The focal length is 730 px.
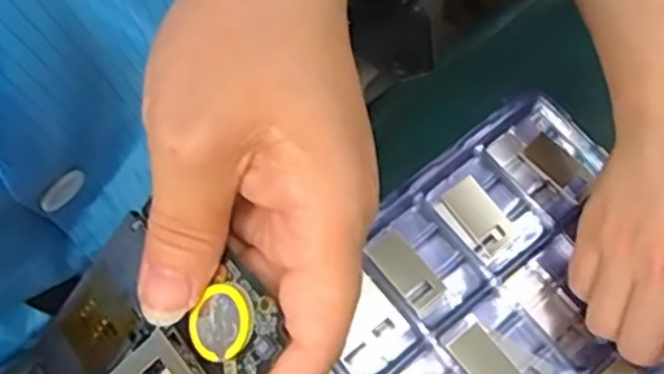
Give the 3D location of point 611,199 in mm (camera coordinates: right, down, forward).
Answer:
(137, 6, 355)

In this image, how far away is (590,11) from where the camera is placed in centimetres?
36.2

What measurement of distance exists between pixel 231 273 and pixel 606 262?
8.84 inches

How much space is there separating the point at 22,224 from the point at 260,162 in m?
0.141

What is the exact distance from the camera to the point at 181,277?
0.639 ft

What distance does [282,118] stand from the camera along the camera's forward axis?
6.90 inches

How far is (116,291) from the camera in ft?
0.713

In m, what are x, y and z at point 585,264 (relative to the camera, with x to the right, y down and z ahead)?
(0.128, 0.039, 0.368)

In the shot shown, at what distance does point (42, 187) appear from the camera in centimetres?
27.1

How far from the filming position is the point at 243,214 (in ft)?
0.675

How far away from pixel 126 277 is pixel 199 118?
67 mm

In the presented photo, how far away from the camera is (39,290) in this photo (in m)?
0.338

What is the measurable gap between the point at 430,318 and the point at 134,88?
0.682ft

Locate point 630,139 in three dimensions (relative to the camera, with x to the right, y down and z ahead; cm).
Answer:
(14.5, -2.3, 35.0)

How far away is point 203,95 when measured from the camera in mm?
174

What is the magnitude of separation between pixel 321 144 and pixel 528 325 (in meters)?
0.253

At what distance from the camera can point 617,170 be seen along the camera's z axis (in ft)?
1.160

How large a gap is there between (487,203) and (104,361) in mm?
251
